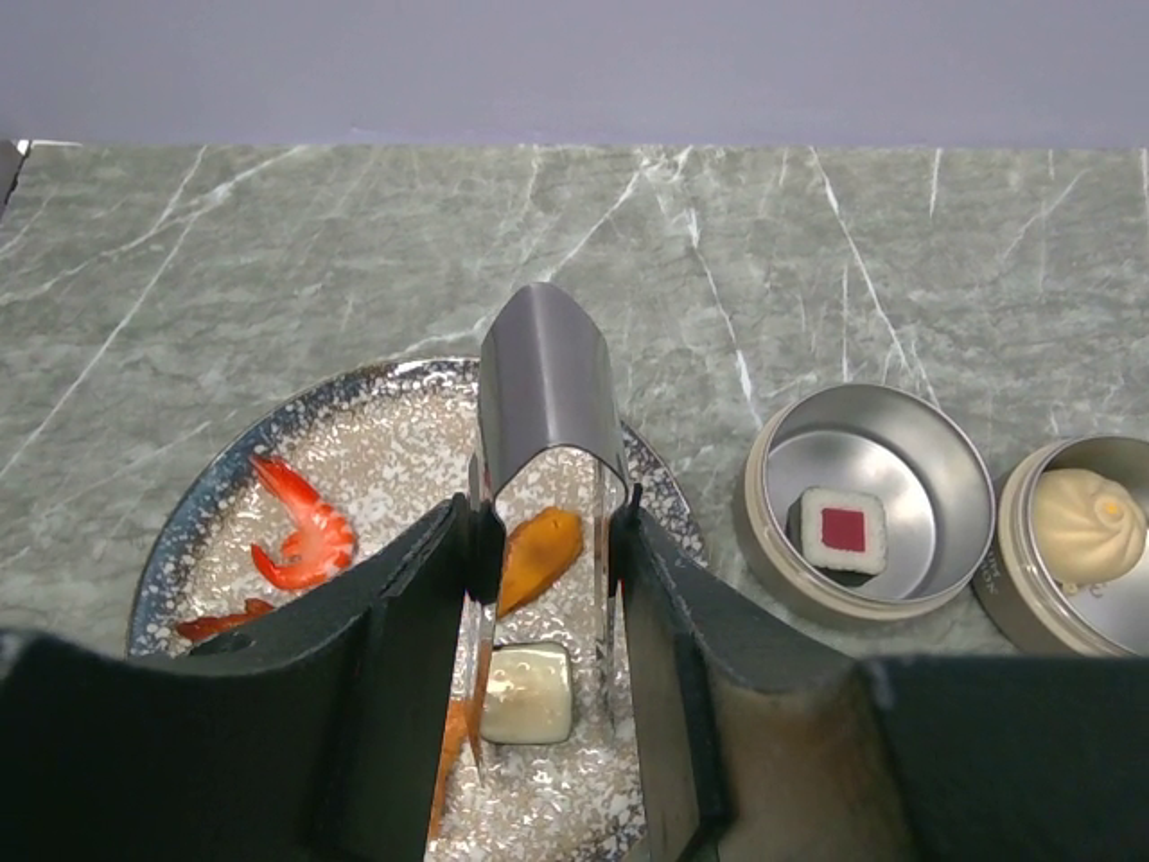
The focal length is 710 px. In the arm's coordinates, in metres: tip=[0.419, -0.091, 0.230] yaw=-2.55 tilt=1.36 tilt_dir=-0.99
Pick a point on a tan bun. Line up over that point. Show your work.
Tan bun: pixel (1085, 525)
Going straight down, the gripper lands at: (540, 663)
Error right in the picture ≈ 0.260 m
Error up in the picture ≈ 0.066 m
Picture right, in the arm's axes = (cos(yaw), sin(yaw)) = (cos(-2.55), sin(-2.55)) = (-0.830, -0.558)
Picture up, in the arm's axes = (-sin(yaw), cos(yaw)) = (0.558, -0.830)
Move = error right × picture right + error up × picture up = 0.260 × (-0.830, -0.558) + 0.066 × (0.558, -0.830) = (-0.179, -0.200) m
Goal = tip + move = (0.419, -0.091) + (-0.179, -0.200) = (0.240, -0.291) m
Length of the move = √((-0.179)² + (-0.200)²) = 0.268 m
Lined up already (within 0.02 m)? 0.268 ≥ 0.02, so no
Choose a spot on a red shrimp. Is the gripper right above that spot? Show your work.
Red shrimp: pixel (304, 528)
Going straight down, the gripper lands at: (540, 663)
Error right in the picture ≈ -0.119 m
Error up in the picture ≈ 0.062 m
Picture right, in the arm's axes = (cos(yaw), sin(yaw)) = (cos(-2.55), sin(-2.55)) = (-0.830, -0.558)
Picture up, in the arm's axes = (-sin(yaw), cos(yaw)) = (0.558, -0.830)
Move = error right × picture right + error up × picture up = -0.119 × (-0.830, -0.558) + 0.062 × (0.558, -0.830) = (0.133, 0.015) m
Goal = tip + move = (0.419, -0.091) + (0.133, 0.015) = (0.552, -0.076) m
Length of the move = √(0.133² + 0.015²) = 0.134 m
Lined up (within 0.02 m)? 0.134 ≥ 0.02, so no
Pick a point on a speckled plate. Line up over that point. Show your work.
Speckled plate: pixel (216, 521)
Going straight down, the gripper lands at: (540, 663)
Error right in the picture ≈ -0.166 m
Error up in the picture ≈ 0.067 m
Picture right, in the arm's axes = (cos(yaw), sin(yaw)) = (cos(-2.55), sin(-2.55)) = (-0.830, -0.558)
Picture up, in the arm's axes = (-sin(yaw), cos(yaw)) = (0.558, -0.830)
Move = error right × picture right + error up × picture up = -0.166 × (-0.830, -0.558) + 0.067 × (0.558, -0.830) = (0.175, 0.037) m
Goal = tip + move = (0.419, -0.091) + (0.175, 0.037) = (0.594, -0.054) m
Length of the move = √(0.175² + 0.037²) = 0.179 m
Lined up already (within 0.02 m)? 0.179 ≥ 0.02, so no
